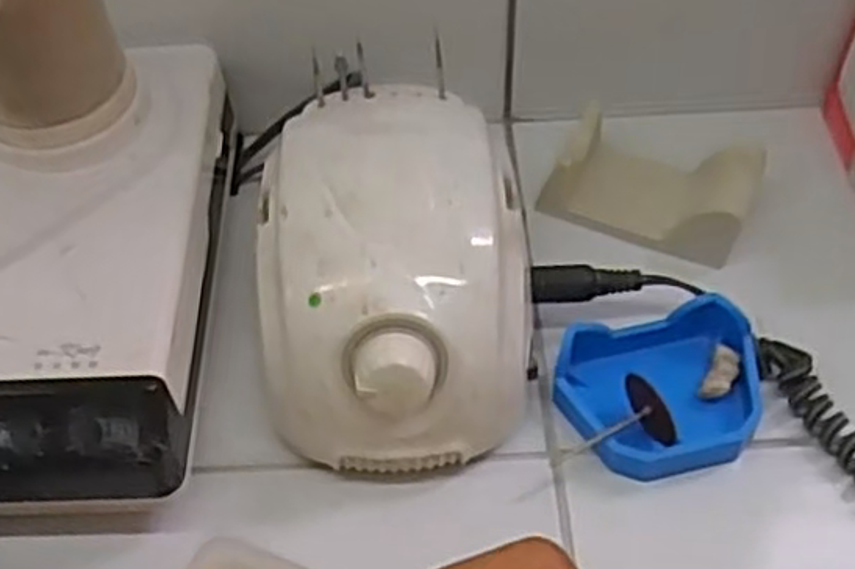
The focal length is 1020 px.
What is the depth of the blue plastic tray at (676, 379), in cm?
39.9
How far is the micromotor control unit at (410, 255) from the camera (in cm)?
40.3
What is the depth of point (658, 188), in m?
0.448
